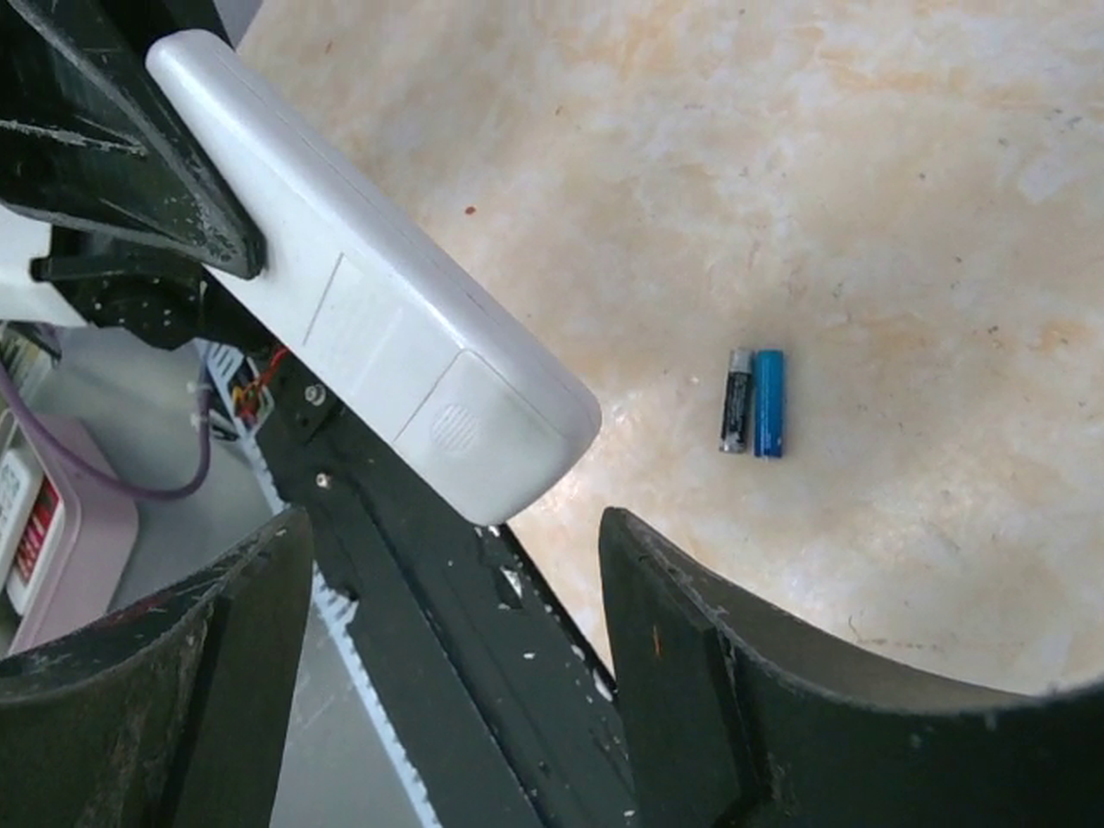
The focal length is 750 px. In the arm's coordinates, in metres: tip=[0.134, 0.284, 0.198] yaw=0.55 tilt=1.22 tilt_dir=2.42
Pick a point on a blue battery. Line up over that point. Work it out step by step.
Blue battery: at (768, 357)
Spot straight below the gripper: (759, 565)
Gap right in the picture ≈ 0.014 m
Gap up in the picture ≈ 0.079 m
Picture right, in the arm's axes = (cos(yaw), sin(yaw)) = (cos(0.55), sin(0.55)) = (0.853, 0.523)
Picture up, in the arm's axes = (-sin(yaw), cos(yaw)) = (-0.523, 0.853)
Move = gap right · picture right + gap up · picture up = 0.014 · (0.853, 0.523) + 0.079 · (-0.523, 0.853) = (-0.029, 0.075) m
Target = tip + move = (0.134, 0.284) + (-0.029, 0.075) = (0.105, 0.359) m
Length of the move = √((-0.029)² + 0.075²) = 0.080 m
Lined up before the move (within 0.02 m)? 0.080 ≥ 0.02, so no
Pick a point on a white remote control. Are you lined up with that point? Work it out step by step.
White remote control: at (366, 301)
Spot straight below the gripper: (759, 565)
Gap right in the picture ≈ -0.018 m
Gap up in the picture ≈ 0.049 m
Picture right, in the arm's axes = (cos(yaw), sin(yaw)) = (cos(0.55), sin(0.55)) = (0.853, 0.523)
Picture up, in the arm's axes = (-sin(yaw), cos(yaw)) = (-0.523, 0.853)
Move = gap right · picture right + gap up · picture up = -0.018 · (0.853, 0.523) + 0.049 · (-0.523, 0.853) = (-0.041, 0.032) m
Target = tip + move = (0.134, 0.284) + (-0.041, 0.032) = (0.093, 0.316) m
Length of the move = √((-0.041)² + 0.032²) = 0.052 m
Lined up (within 0.02 m)? 0.052 ≥ 0.02, so no
